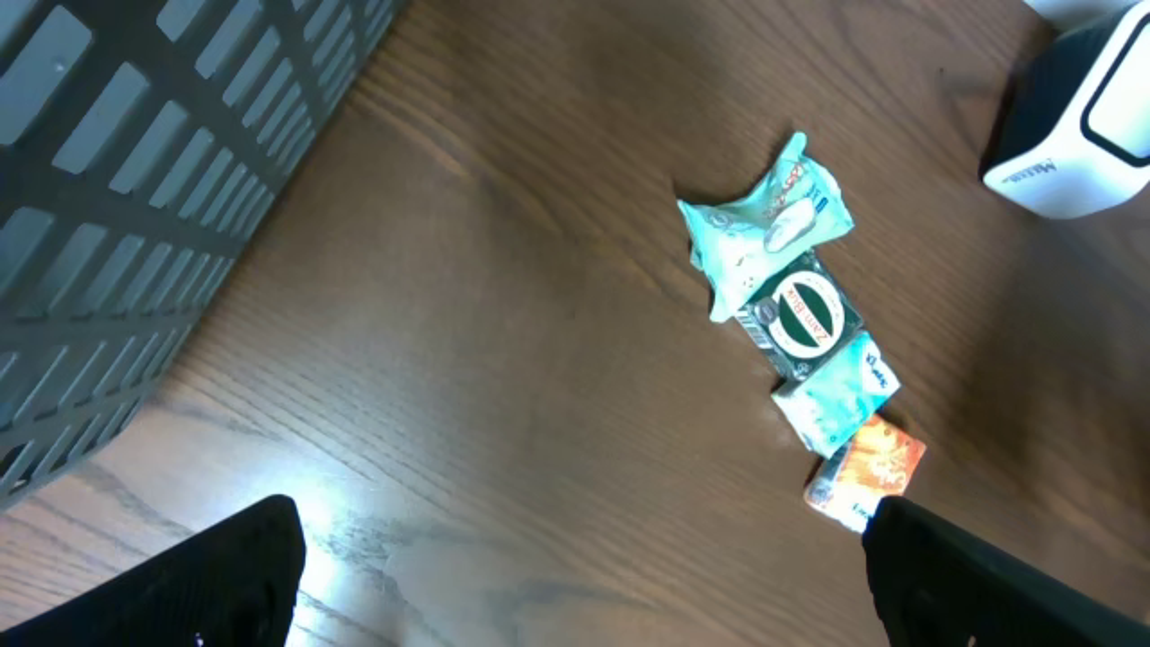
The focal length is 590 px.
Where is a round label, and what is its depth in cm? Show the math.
Position in the image: (813, 317)
Edges: (806, 272), (806, 358)
Apparent size = 358 - 272 = 86 px
Actual size ~ 5.6 cm
Distance from the camera = focal length * actual size / apparent size = 590 * 5.6 / 86 = 38.4 cm
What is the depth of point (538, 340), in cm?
35.9
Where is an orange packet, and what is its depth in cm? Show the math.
Position in the image: (868, 473)
Edges: (825, 513), (907, 435)
Apparent size = sqrt((907 - 825)**2 + (513 - 435)**2) = 113 px
Actual size ~ 7.6 cm
Distance from the camera = focal length * actual size / apparent size = 590 * 7.6 / 113 = 39.7 cm
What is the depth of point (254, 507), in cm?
8.8
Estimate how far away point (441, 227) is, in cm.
34.5
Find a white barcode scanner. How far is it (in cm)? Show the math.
Position in the image: (1068, 162)
Edges: (1066, 35), (1066, 218)
Apparent size = 218 - 35 = 183 px
Actual size ~ 13.0 cm
Distance from the camera = focal length * actual size / apparent size = 590 * 13.0 / 183 = 41.9 cm
